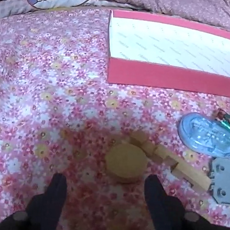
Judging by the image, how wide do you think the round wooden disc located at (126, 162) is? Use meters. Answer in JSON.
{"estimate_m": 0.033}
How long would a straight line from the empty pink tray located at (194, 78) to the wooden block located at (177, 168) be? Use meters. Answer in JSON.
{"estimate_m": 0.107}
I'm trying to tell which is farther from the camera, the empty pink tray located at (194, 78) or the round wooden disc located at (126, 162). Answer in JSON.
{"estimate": "empty pink tray"}
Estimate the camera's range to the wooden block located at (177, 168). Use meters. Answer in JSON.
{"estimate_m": 0.144}
